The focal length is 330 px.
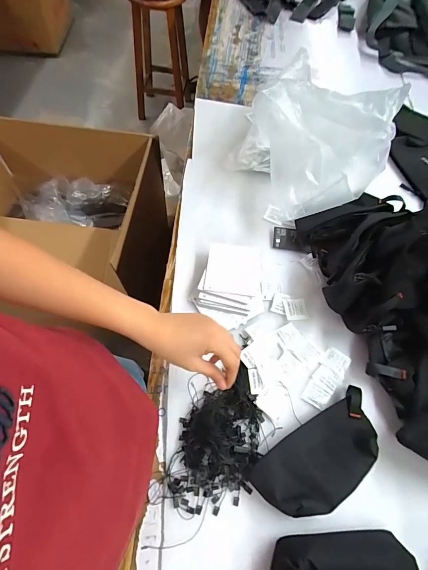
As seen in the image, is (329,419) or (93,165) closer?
(329,419)

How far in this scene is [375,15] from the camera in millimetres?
1206

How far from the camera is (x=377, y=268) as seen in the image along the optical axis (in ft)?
1.722

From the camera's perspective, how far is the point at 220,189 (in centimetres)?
75.5

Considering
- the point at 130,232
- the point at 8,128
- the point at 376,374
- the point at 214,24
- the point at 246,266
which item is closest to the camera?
the point at 376,374

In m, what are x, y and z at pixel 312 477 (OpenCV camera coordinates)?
(0.133, 0.259, 0.446)

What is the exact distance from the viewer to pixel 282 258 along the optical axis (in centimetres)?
65.5

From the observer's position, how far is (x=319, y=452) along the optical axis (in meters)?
0.465

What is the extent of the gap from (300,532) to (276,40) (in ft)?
4.552

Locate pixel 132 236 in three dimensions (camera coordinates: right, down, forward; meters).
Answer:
(-0.363, -0.215, 1.475)

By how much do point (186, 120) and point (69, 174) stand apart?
1.654 ft

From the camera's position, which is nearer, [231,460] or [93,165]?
[231,460]

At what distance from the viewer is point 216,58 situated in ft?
3.490

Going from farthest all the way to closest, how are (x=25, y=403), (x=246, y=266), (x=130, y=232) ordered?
(x=130, y=232) > (x=246, y=266) > (x=25, y=403)

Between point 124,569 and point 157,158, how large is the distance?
112.6 centimetres

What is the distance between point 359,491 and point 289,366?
197 millimetres

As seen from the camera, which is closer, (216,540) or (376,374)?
(216,540)

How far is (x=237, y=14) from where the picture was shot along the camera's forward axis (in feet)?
4.073

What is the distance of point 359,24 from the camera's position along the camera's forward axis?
1299 mm

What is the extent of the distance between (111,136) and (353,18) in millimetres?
1062

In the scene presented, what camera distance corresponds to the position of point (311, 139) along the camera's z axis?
1.917 ft

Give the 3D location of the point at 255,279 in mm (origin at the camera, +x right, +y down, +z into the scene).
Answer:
(77, -11, 614)

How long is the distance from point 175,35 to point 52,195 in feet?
5.199
